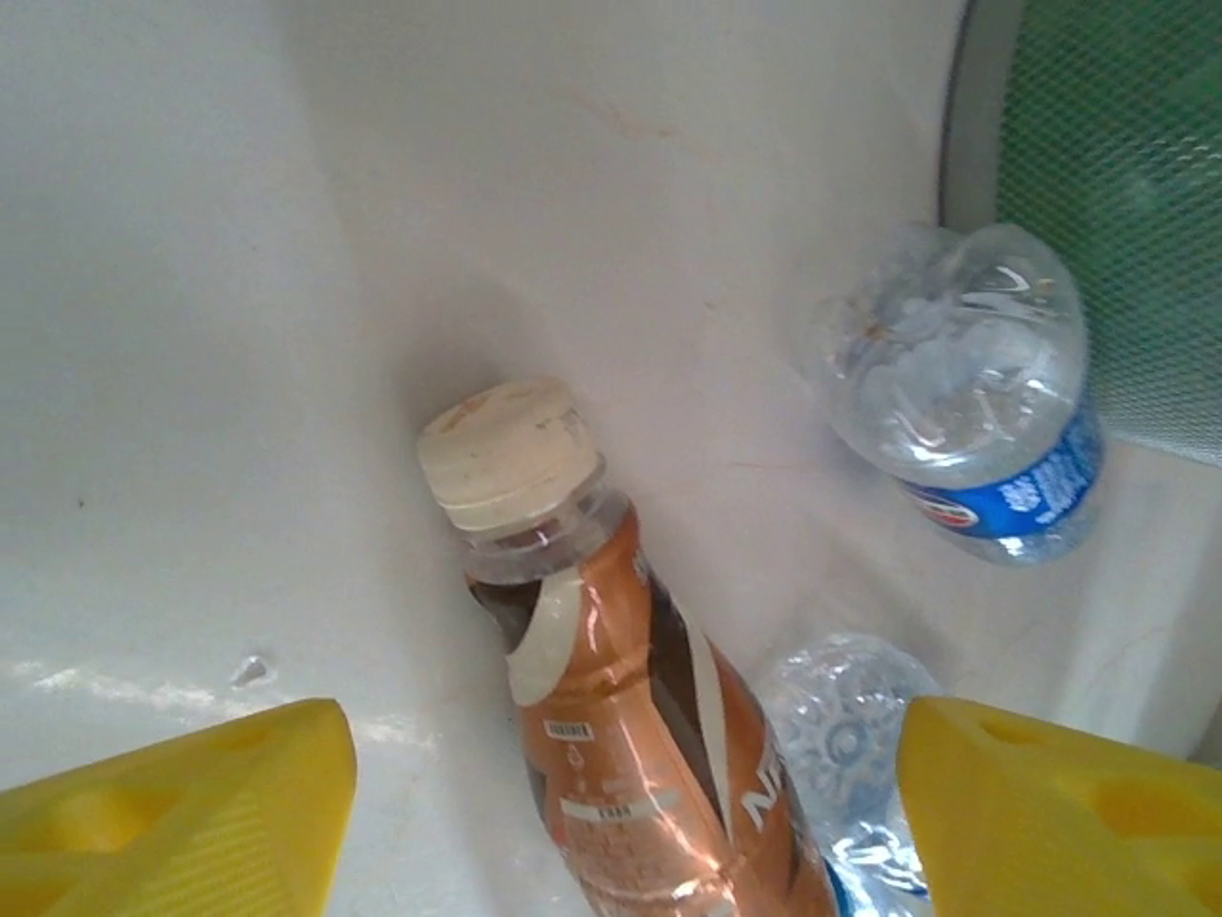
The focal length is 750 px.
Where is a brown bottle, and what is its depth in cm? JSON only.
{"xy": [663, 793], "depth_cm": 14.8}
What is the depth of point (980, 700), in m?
0.342
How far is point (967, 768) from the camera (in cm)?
7.7
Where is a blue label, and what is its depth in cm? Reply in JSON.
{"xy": [1024, 505], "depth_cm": 20.2}
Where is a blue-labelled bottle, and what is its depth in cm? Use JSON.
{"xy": [948, 367], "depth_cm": 16.9}
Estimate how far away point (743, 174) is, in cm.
18.4
